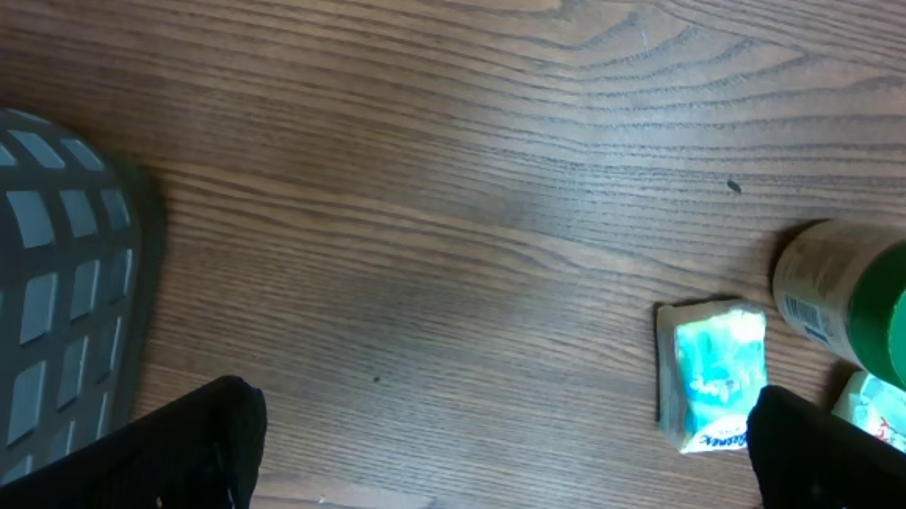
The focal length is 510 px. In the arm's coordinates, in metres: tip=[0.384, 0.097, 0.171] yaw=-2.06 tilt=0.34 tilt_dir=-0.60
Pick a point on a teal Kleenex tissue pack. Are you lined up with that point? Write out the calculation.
Teal Kleenex tissue pack: pixel (712, 334)
Going straight down, the gripper lands at: (487, 253)
Gap right in the image ≈ 0.111 m
Gap up in the image ≈ -0.035 m
Image right, in the arm's axes = (cos(yaw), sin(yaw)) = (cos(-2.06), sin(-2.06)) = (-0.470, -0.883)
Image up, in the arm's axes = (-sin(yaw), cos(yaw)) = (0.883, -0.470)
Move = gap right × image right + gap up × image up = 0.111 × (-0.470, -0.883) + (-0.035) × (0.883, -0.470) = (-0.083, -0.082) m
New position = tip + move = (0.384, 0.097) + (-0.083, -0.082) = (0.301, 0.015) m
Distance to move = √((-0.083)² + (-0.082)²) = 0.117 m
Lined up (within 0.02 m)? 0.117 ≥ 0.02, so no
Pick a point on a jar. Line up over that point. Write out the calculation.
Jar: pixel (889, 292)
Going straight down, the gripper lands at: (487, 253)
Gap right in the image ≈ 0.158 m
Gap up in the image ≈ -0.001 m
Image right, in the arm's axes = (cos(yaw), sin(yaw)) = (cos(-2.06), sin(-2.06)) = (-0.470, -0.883)
Image up, in the arm's axes = (-sin(yaw), cos(yaw)) = (0.883, -0.470)
Move = gap right × image right + gap up × image up = 0.158 × (-0.470, -0.883) + (-0.001) × (0.883, -0.470) = (-0.075, -0.139) m
New position = tip + move = (0.384, 0.097) + (-0.075, -0.139) = (0.309, -0.042) m
Distance to move = √((-0.075)² + (-0.139)²) = 0.158 m
Lined up before the move (within 0.02 m)? 0.158 ≥ 0.02, so no
